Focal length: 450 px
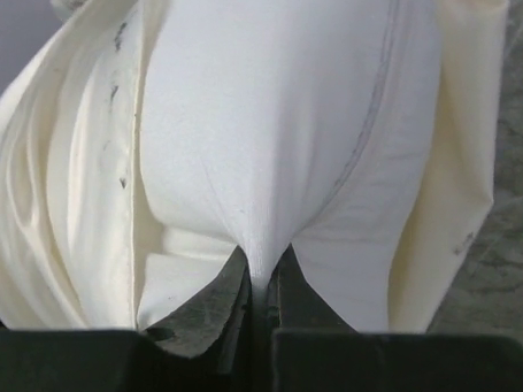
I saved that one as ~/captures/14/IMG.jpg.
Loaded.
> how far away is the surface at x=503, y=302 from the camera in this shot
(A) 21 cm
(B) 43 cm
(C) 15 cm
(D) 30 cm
D
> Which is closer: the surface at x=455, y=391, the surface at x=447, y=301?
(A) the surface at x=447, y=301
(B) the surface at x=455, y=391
B
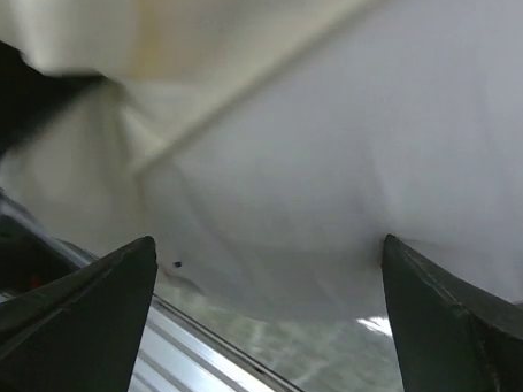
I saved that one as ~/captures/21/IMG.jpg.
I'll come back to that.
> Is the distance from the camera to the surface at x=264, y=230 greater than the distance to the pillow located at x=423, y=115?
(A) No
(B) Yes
B
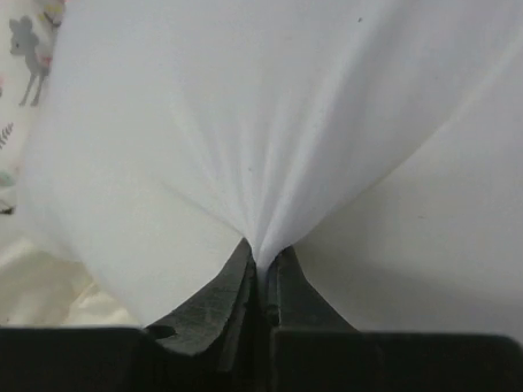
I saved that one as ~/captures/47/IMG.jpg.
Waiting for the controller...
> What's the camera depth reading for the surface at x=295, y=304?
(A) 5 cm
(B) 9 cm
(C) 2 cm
B
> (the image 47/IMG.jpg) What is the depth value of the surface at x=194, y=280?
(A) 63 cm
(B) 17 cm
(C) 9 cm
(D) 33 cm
B
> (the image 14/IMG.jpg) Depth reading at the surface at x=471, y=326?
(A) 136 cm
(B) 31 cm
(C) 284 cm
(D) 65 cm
B
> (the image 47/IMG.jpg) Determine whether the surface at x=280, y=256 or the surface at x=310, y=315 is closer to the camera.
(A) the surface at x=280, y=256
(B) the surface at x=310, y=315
B
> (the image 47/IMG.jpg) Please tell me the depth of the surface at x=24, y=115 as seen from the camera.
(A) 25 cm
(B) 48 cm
B
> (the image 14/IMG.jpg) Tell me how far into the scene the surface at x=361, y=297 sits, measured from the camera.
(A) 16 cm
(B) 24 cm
A
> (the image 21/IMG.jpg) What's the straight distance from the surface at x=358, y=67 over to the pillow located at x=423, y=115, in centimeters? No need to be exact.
2 cm
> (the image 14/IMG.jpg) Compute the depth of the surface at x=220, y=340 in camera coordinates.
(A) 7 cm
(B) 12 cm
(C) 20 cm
A
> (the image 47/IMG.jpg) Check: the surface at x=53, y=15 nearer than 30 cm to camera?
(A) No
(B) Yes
A
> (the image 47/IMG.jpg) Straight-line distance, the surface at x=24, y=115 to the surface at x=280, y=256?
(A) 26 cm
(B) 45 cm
B
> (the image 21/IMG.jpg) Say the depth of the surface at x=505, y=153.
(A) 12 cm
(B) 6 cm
A
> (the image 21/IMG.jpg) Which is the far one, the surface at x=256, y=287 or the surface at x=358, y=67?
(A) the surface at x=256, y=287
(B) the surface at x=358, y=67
A
